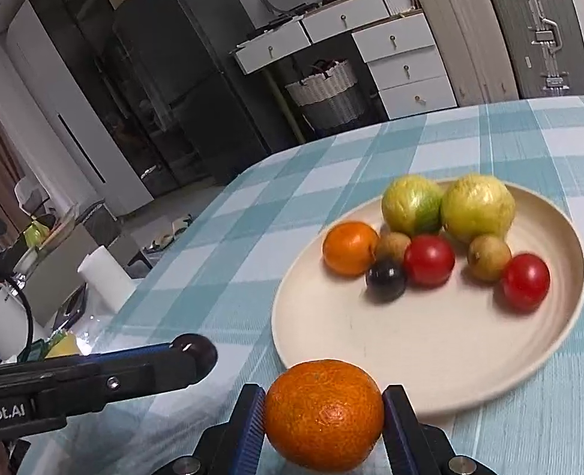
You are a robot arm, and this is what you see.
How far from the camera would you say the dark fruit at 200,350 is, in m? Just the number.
0.167

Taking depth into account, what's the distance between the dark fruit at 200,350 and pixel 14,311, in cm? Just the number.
83.0

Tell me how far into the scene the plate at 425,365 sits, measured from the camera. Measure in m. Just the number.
0.176

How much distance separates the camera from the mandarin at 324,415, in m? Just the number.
0.094

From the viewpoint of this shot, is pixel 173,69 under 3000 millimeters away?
Yes

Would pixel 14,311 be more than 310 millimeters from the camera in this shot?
Yes

